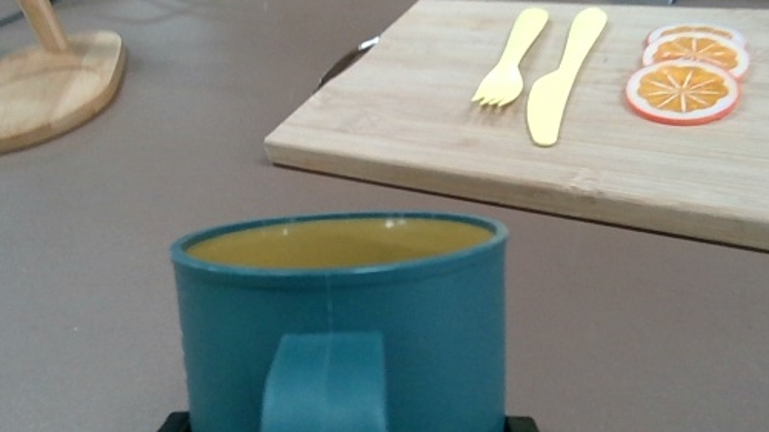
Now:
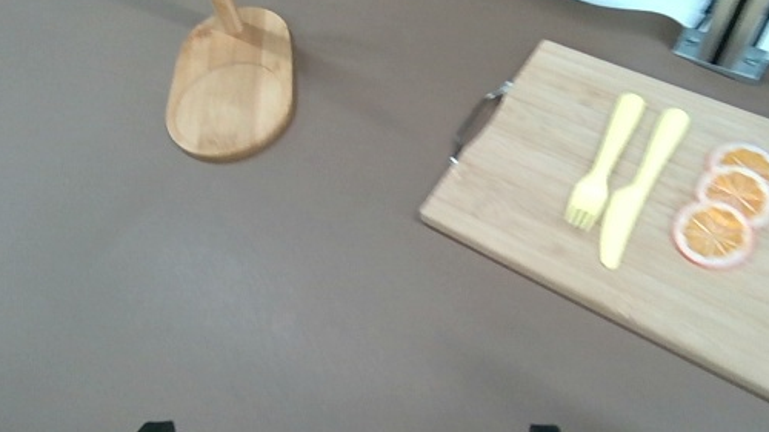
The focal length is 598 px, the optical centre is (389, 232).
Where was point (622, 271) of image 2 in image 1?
[566, 147]
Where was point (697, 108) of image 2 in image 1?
[614, 13]
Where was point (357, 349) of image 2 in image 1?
[149, 319]
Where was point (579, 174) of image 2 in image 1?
[482, 76]
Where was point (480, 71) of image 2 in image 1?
[351, 40]
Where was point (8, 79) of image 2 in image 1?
out of view
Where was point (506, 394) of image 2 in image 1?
hidden
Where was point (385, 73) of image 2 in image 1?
[235, 57]
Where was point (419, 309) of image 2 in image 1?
hidden
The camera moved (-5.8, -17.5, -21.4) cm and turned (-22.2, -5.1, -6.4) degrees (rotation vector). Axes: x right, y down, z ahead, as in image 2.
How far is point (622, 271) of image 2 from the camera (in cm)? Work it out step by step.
In image 1: (566, 147)
Lens distortion: small
Corrected for the turn = (566, 147) rotated by (22.2, 5.1, 6.4) degrees = (681, -96)
Shift in y = -96 − 271 = -367 px
Pixels from centre = -96 − 232 = -328 px
Depth = (focal length × move down − pixels from centre × move ahead) ÷ shift = (598 × (-17.5) − (-328) × (-21.4)) ÷ (-367) = (-10465 − 7019.2) ÷ (-367) = -17484.2 ÷ (-367) = 47.6 cm
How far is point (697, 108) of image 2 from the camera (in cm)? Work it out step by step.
In image 1: (614, 13)
Lens distortion: small
Corrected for the turn = (614, 13) rotated by (22.2, 5.1, 6.4) degrees = (794, -290)
Shift in y = -290 − 108 = -398 px
Pixels from centre = -290 − 232 = -522 px
Depth = (focal length × move down − pixels from centre × move ahead) ÷ shift = (598 × (-17.5) − (-522) × (-21.4)) ÷ (-398) = (-10465 − 11170.8) ÷ (-398) = -21635.8 ÷ (-398) = 54.4 cm
